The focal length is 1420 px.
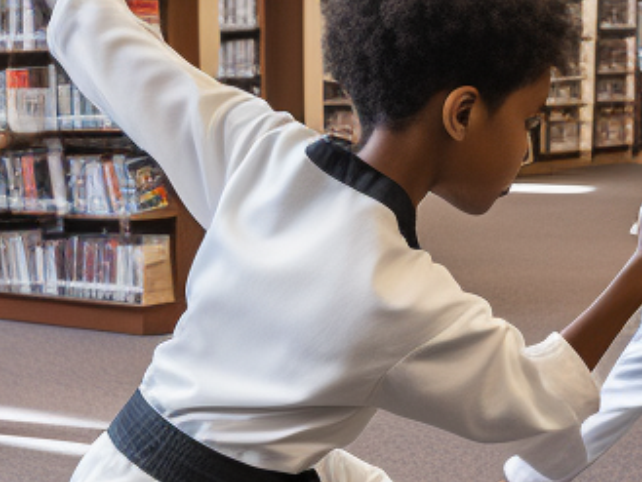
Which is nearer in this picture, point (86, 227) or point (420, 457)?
point (420, 457)

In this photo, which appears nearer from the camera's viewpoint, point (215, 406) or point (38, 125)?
point (215, 406)

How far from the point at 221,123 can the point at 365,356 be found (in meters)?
0.38

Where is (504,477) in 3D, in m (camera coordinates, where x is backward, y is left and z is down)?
(-4.23, -0.55, 0.70)

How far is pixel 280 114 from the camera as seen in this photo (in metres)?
1.73

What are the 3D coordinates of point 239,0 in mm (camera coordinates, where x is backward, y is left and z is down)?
(-7993, 463, -1354)

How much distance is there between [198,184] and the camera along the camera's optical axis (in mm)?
1752

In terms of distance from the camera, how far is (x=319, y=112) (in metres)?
8.36

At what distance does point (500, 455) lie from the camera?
15.3 ft

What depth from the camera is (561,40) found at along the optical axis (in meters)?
1.65

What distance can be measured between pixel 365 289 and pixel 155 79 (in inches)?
17.9

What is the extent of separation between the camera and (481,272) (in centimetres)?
847

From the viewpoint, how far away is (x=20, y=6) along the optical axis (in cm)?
697

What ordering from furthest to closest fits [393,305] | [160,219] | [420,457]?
[160,219]
[420,457]
[393,305]

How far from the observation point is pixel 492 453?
4691 millimetres

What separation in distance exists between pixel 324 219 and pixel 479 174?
8.3 inches

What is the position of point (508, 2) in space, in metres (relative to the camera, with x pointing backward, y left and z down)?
(-1.60, -0.21, -0.27)

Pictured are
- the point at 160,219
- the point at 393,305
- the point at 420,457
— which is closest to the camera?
the point at 393,305

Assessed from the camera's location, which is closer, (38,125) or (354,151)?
(354,151)

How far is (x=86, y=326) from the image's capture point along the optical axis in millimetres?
6896

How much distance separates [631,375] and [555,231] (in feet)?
21.6

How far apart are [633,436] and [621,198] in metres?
7.75

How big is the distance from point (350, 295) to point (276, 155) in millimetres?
225
